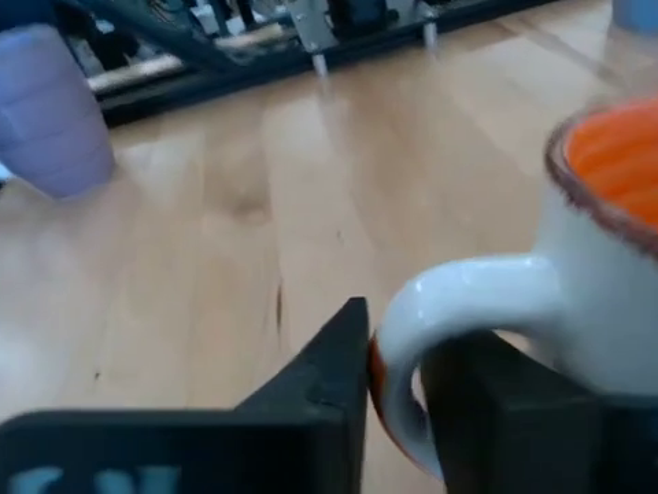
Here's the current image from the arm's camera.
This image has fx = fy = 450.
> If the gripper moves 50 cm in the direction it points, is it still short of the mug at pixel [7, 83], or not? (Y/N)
N.
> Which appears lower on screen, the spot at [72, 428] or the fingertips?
The spot at [72, 428].
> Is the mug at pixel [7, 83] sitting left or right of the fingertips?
Left.
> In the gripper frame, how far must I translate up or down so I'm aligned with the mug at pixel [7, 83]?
5.5 cm up.
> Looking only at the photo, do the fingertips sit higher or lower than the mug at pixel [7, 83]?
Lower.
